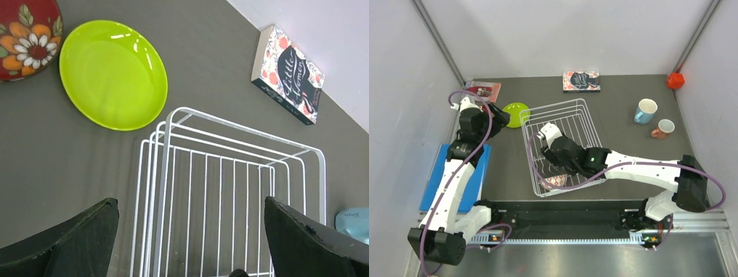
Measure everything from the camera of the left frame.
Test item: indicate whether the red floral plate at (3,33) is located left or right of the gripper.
For the red floral plate at (3,33), it's left.
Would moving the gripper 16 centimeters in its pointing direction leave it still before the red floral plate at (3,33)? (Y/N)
Y
